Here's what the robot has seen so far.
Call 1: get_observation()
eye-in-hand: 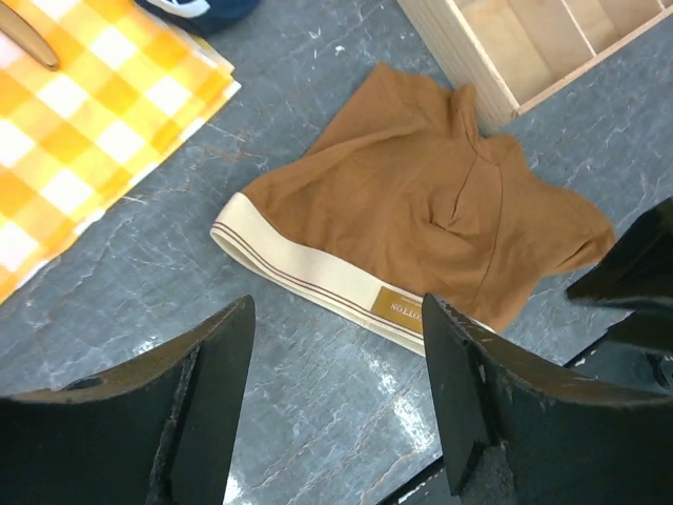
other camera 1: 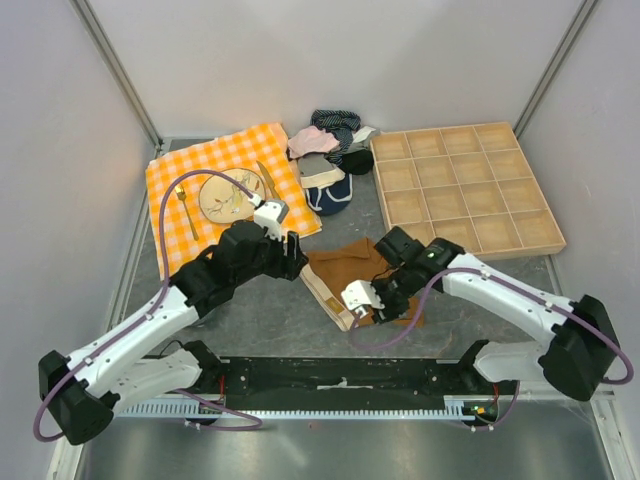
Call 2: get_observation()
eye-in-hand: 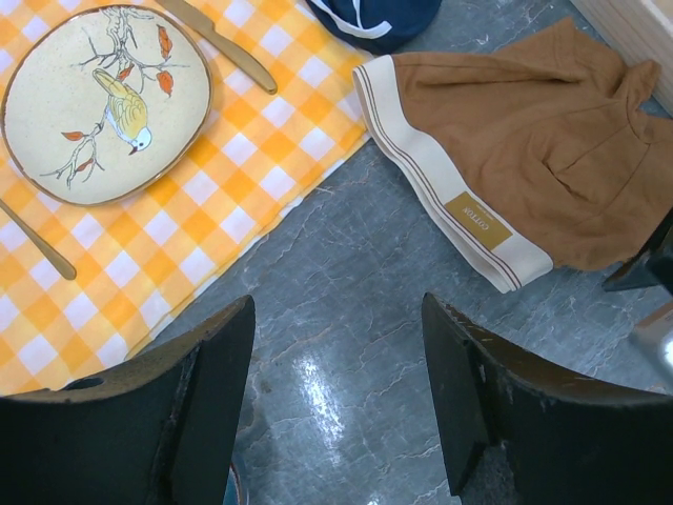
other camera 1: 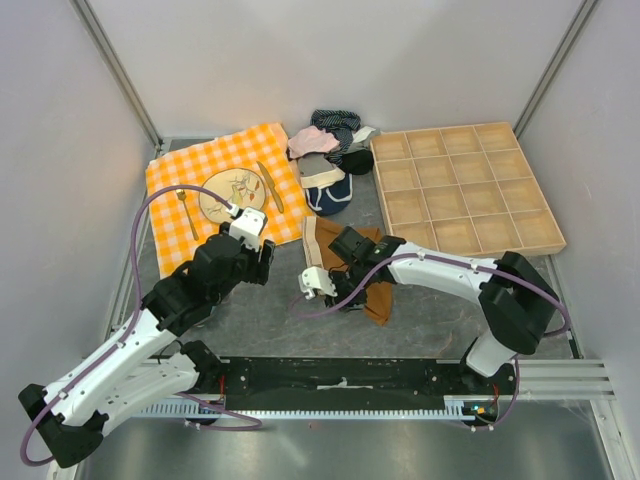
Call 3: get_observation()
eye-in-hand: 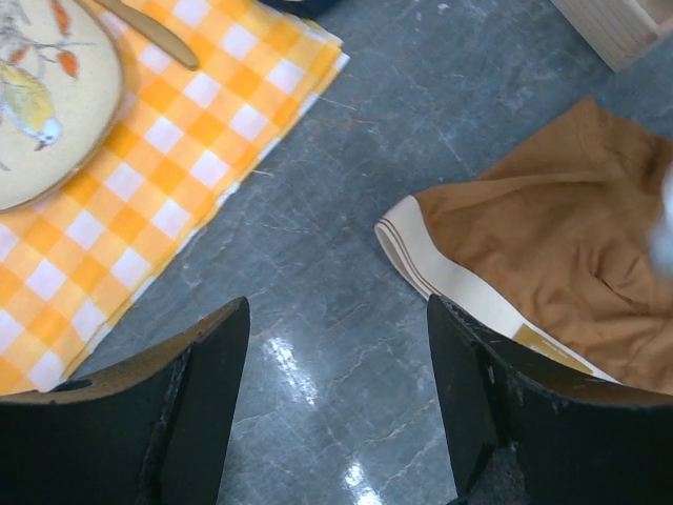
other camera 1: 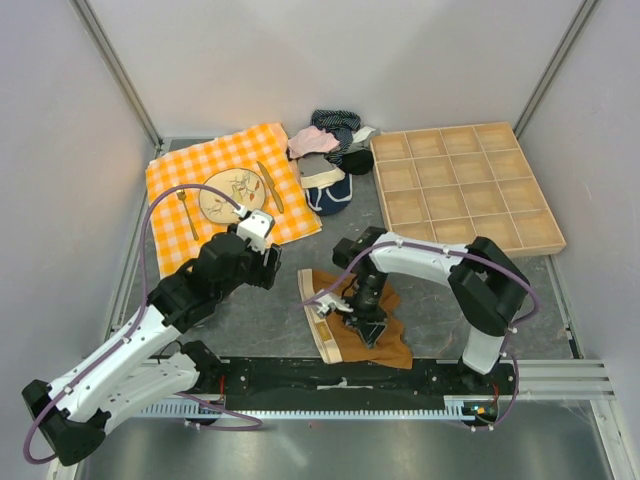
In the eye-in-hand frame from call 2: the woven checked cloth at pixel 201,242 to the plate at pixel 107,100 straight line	17.4 centimeters
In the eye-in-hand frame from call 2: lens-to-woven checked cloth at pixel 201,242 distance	36.1 centimeters
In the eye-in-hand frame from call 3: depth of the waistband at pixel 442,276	31.6 centimeters
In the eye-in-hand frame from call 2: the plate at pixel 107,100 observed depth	39.1 centimeters
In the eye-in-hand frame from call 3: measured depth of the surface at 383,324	32.5 centimeters
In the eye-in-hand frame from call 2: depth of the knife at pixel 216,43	39.9 centimeters
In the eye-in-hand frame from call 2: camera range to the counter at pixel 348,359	33.8 centimeters
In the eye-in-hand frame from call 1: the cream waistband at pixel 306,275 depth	31.8 centimeters
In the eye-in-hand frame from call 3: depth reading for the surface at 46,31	34.4 centimeters
